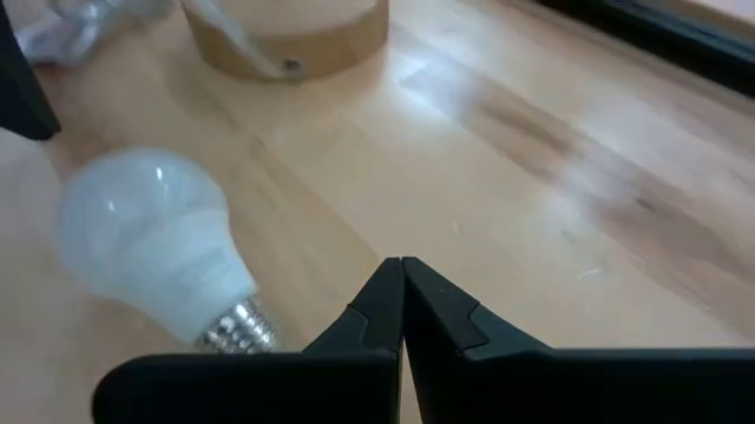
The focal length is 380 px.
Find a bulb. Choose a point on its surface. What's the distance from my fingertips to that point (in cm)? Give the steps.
Where the fingertips would meet: at (411, 275), depth: about 10.9 cm
Bulb: at (145, 240), depth: about 12.4 cm
Forward = object depth - fingertip depth = 12.4 - 10.9 = 1.5 cm
Right of the fingertips: about -8.5 cm
Down from the fingertips: about -0.9 cm
Distance = sqrt(forward^2 + right^2 + down^2) = sqrt(1.5^2 + (-8.5)^2 + (-0.9)^2) = 8.7 cm
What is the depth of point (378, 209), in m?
0.185
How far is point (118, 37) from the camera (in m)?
0.268
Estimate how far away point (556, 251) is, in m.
0.173
